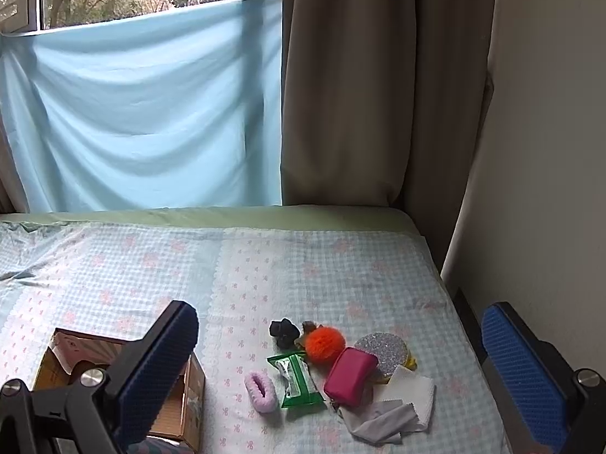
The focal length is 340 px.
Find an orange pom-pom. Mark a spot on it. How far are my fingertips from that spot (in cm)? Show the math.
Where the fingertips would meet: at (339, 300), depth ≈ 12.9 cm
Orange pom-pom: at (325, 339), depth ≈ 55.3 cm
Forward = object depth - fingertip depth = 55.3 - 12.9 = 42.4 cm
Right of the fingertips ≈ -2.0 cm
Down from the fingertips ≈ 19.3 cm
Straight-line distance = √(forward² + right² + down²) = √(42.4² + (-2.0)² + 19.3²) = 46.6 cm
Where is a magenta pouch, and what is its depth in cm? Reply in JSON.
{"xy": [351, 375], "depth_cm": 49.7}
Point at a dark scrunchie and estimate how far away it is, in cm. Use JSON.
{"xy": [284, 331], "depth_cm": 58.1}
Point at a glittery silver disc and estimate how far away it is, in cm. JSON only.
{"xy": [381, 349], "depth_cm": 58.4}
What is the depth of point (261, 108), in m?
1.048
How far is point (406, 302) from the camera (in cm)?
69.8
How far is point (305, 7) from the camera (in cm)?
70.4
